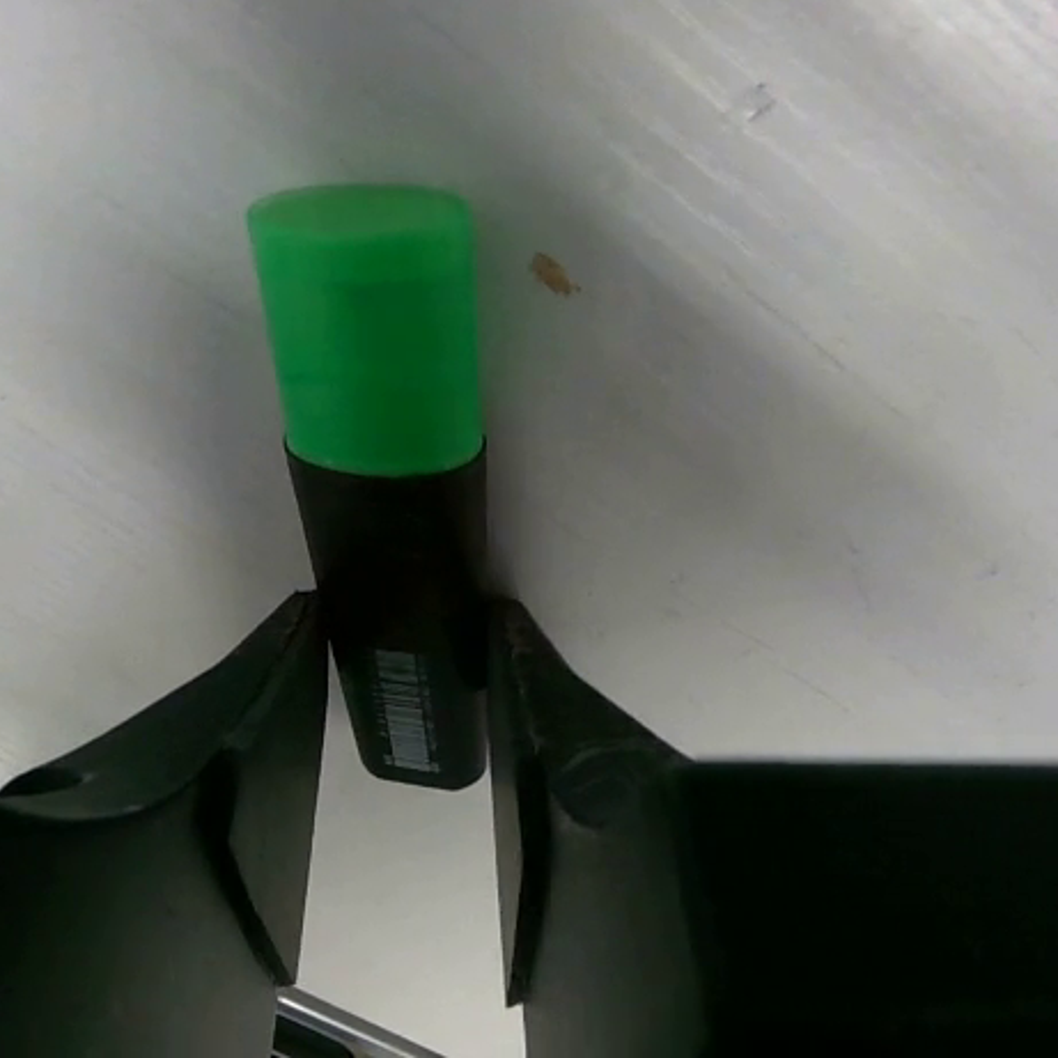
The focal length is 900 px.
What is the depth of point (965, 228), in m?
0.102
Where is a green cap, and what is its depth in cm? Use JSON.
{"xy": [363, 267], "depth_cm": 9.8}
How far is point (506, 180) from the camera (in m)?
0.107
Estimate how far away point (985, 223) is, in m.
0.102
